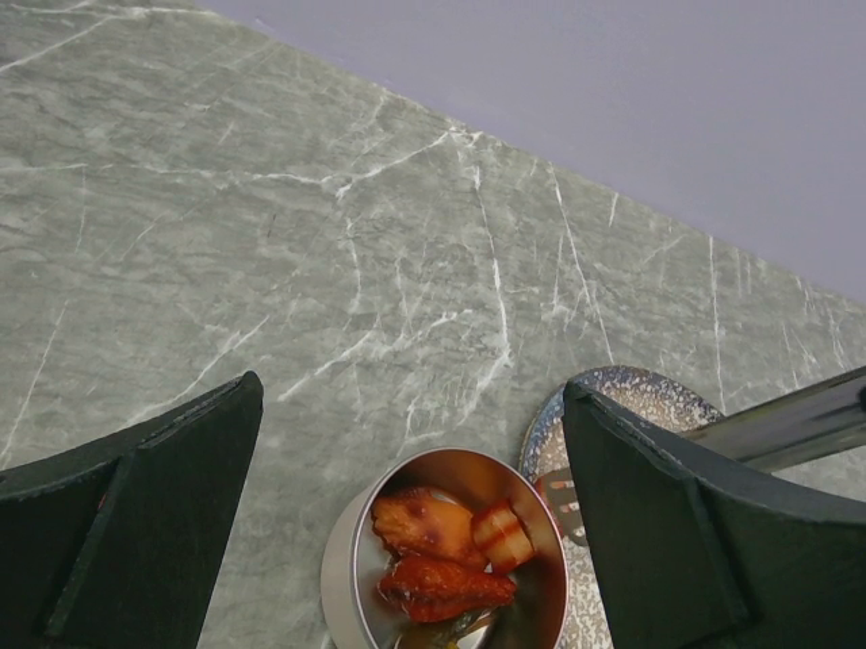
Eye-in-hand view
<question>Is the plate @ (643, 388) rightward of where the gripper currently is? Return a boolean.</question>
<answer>True</answer>
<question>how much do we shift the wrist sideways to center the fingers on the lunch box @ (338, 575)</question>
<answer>Left by 3.7cm</answer>
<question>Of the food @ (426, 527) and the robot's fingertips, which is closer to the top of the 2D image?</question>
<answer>The robot's fingertips</answer>
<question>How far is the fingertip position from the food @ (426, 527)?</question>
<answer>16.8cm</answer>
